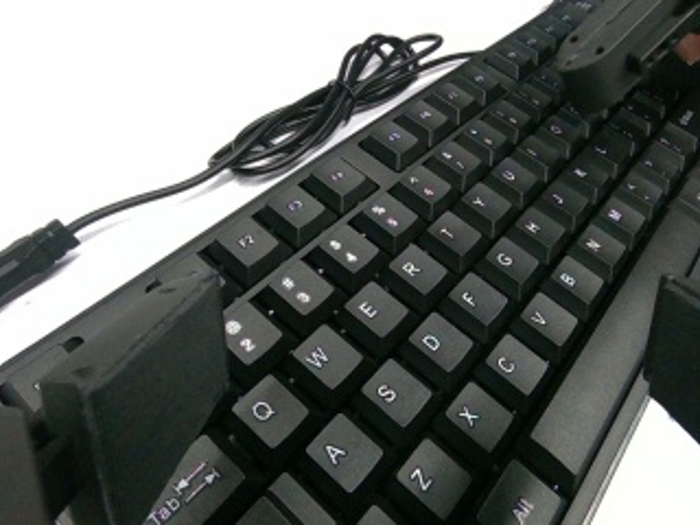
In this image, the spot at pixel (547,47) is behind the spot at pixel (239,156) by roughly 4 centimetres.
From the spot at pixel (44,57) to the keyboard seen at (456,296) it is 21 centimetres.
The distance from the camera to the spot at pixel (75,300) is 15 centimetres.
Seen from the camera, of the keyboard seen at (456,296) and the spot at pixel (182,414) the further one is the keyboard seen at (456,296).
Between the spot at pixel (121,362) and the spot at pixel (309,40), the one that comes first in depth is the spot at pixel (121,362).
